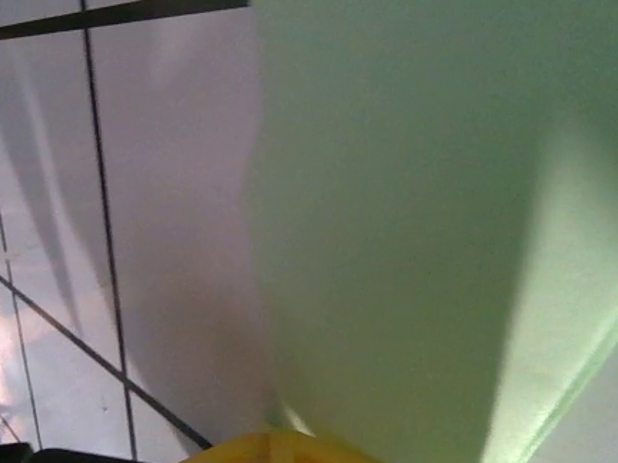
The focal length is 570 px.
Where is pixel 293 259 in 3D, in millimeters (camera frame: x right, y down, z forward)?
(-3, 5, 98)

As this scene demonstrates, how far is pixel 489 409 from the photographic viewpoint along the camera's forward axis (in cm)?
7.7

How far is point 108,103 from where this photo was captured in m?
0.134

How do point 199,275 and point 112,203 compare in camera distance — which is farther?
point 112,203

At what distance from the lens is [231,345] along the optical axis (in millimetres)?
118

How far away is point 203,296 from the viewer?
0.400ft

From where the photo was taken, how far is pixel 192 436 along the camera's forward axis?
140 millimetres

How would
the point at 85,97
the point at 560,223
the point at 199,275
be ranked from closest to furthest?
1. the point at 560,223
2. the point at 199,275
3. the point at 85,97

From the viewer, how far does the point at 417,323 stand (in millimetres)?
83

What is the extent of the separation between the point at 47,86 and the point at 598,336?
0.496 ft

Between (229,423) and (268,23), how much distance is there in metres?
0.085

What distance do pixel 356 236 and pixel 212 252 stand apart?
0.040 m

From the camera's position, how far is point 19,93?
17.4cm

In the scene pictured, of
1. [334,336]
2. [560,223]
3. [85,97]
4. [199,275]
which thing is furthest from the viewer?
[85,97]

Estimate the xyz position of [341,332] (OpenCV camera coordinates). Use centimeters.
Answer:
(0.5, 1.7, 9.4)

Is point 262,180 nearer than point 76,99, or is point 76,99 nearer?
point 262,180

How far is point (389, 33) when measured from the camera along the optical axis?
0.076 metres

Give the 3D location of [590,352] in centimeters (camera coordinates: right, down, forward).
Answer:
(3.2, 1.4, 6.6)

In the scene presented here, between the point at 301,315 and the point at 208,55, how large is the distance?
0.165 ft

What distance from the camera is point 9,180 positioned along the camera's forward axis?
0.200 metres

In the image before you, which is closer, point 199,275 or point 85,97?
point 199,275

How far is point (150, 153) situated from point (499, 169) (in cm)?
8.1

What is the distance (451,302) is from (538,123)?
0.026 m
